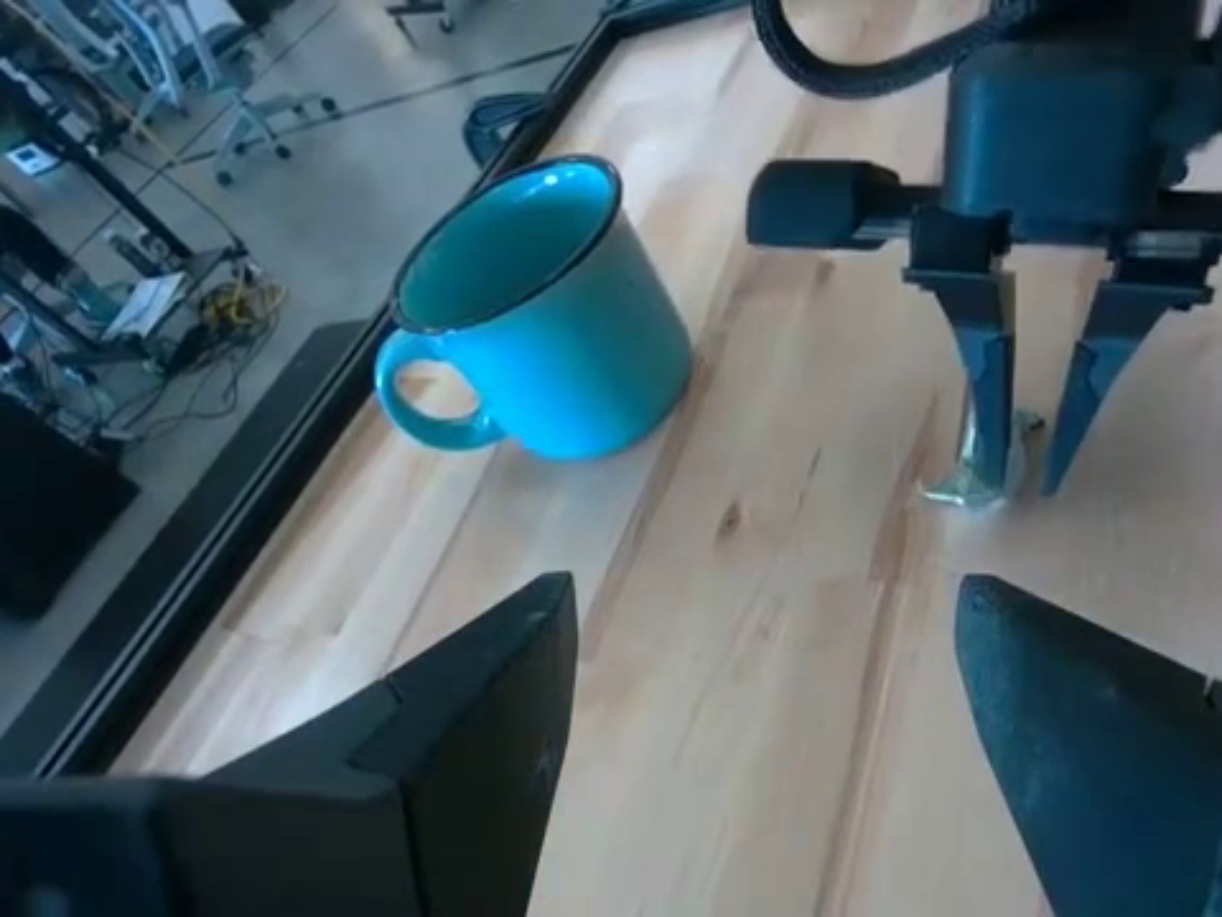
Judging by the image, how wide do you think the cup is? 13.3 cm
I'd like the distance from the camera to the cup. 31.1 cm
